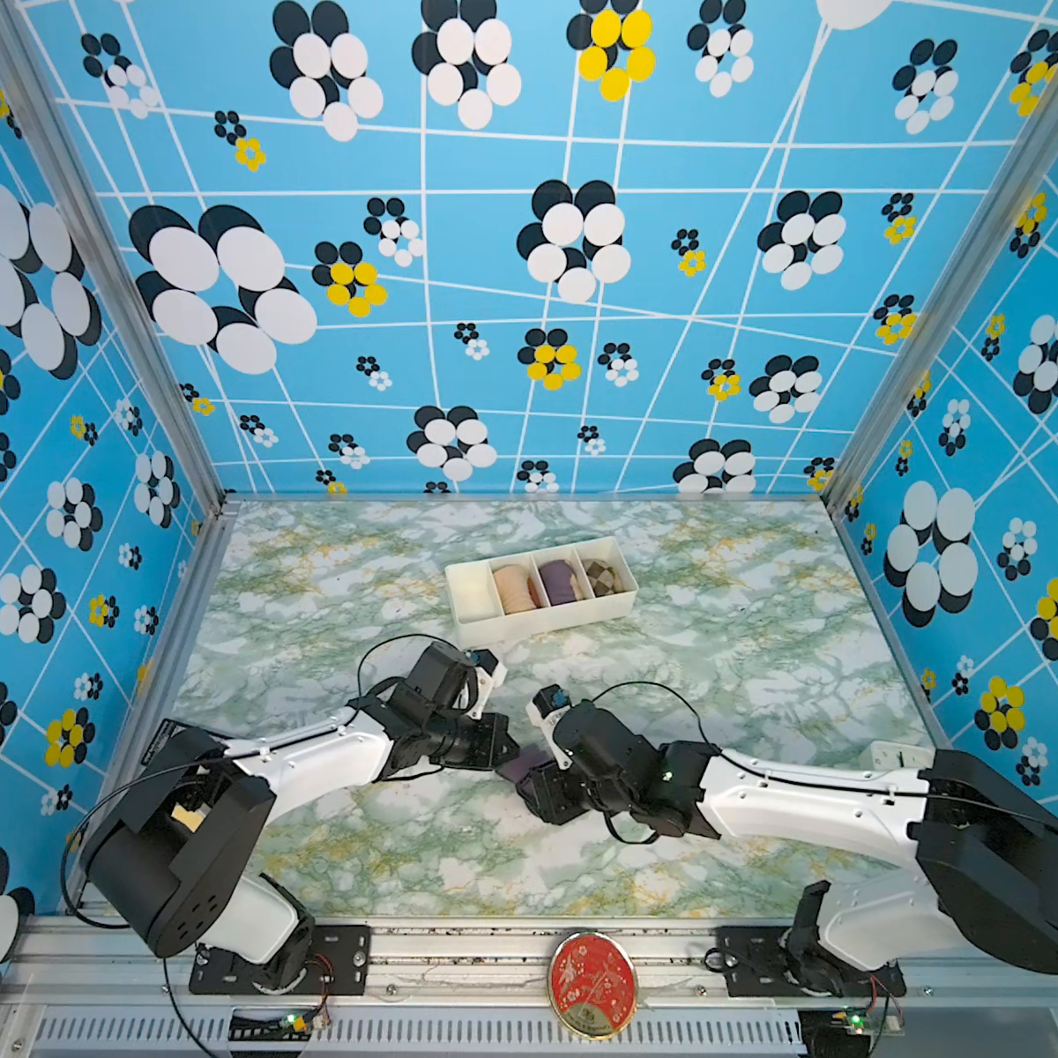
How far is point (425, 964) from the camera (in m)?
0.764
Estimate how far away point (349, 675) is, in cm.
99.3
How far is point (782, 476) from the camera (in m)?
1.223
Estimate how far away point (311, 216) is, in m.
0.879
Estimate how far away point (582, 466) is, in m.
1.221
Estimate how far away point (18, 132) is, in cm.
75.1
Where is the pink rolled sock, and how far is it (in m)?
(518, 593), 1.017 m
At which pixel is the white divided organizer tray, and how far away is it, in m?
(500, 595), 1.004 m
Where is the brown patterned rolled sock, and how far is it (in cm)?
(603, 581), 103.9 cm
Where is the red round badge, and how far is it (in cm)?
(593, 980), 70.7 cm
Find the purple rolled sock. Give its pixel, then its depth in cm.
(556, 576), 104.8 cm
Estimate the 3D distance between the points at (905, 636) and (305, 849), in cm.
98.9
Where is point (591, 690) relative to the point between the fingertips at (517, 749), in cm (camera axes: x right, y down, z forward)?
11.6, -5.5, 11.2
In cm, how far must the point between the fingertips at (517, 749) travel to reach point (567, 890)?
17.7
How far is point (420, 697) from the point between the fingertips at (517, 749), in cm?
22.0
